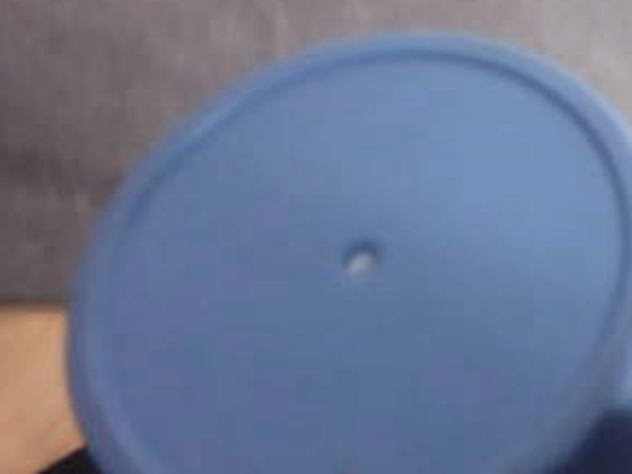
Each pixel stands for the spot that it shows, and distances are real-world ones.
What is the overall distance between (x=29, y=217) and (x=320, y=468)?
0.949 feet

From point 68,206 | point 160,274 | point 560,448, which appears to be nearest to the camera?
point 560,448

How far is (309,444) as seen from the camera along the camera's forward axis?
0.285ft

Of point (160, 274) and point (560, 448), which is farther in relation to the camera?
point (160, 274)

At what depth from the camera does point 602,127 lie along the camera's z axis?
0.300 ft

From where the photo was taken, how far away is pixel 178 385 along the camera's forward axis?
9.4cm

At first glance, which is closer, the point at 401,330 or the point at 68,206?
the point at 401,330

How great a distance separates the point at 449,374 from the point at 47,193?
29.7 cm

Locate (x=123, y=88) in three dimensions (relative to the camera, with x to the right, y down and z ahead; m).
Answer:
(-0.072, -0.057, 0.398)

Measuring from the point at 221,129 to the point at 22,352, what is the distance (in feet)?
0.795

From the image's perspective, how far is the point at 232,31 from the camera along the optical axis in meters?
0.448

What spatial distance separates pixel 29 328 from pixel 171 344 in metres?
0.252

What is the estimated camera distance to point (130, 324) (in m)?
0.099

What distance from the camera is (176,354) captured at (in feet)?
0.313

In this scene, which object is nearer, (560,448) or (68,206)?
(560,448)

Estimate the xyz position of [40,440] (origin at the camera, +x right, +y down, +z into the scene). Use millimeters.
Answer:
(-82, 62, 328)

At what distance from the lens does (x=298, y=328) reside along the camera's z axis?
9.3 cm

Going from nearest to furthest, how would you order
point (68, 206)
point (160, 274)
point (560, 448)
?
point (560, 448), point (160, 274), point (68, 206)

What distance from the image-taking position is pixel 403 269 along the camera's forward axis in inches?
3.62

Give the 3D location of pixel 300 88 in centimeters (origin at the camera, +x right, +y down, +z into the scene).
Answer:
(-0.2, -1.6, 10.7)

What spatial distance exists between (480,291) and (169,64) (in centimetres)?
34.4

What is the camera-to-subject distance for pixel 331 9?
1.639 feet

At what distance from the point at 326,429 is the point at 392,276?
0.049 feet
